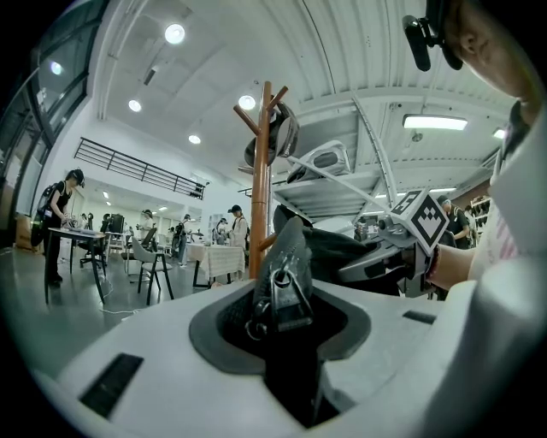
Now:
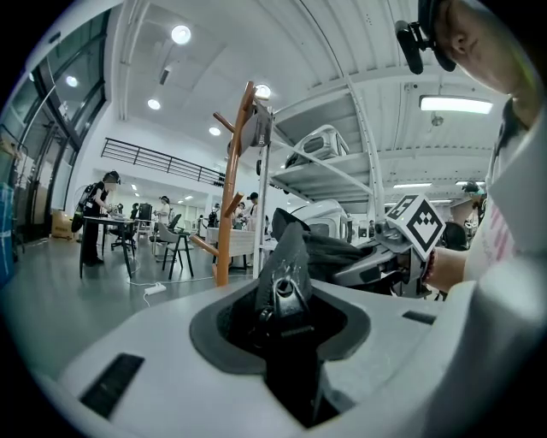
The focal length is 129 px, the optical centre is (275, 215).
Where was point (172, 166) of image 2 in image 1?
[147, 174]
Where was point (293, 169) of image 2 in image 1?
[301, 184]
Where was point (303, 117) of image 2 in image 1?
[306, 130]
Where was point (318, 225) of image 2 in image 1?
hidden
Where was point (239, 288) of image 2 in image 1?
on the gripper
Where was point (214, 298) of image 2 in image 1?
on the gripper
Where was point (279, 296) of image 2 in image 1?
on the gripper
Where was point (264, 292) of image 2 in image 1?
on the gripper
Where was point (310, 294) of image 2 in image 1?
on the gripper
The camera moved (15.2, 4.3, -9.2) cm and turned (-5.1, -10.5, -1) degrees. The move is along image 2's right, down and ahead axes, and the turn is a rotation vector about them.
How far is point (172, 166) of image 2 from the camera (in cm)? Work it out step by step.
Same point in image 1: (147, 174)
Lens distortion: too large to triangulate
Depth ≈ 415.8 cm
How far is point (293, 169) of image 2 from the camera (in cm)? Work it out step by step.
Same point in image 1: (301, 184)
Lens distortion: small
Corrected for the turn = (301, 184) rotated by (5.1, 10.5, 1) degrees = (329, 170)
Disparity in x = 329 − 293 = 36 px
Pixels from centre = 329 − 275 = 54 px
Depth = (focal length × move right − pixels from centre × move ahead) ÷ disparity = (129 × 15.2 − 54 × (-9.2)) ÷ 36 = (1960.8 − (-496.8)) ÷ 36 = 2457.6 ÷ 36 = 68.3 cm
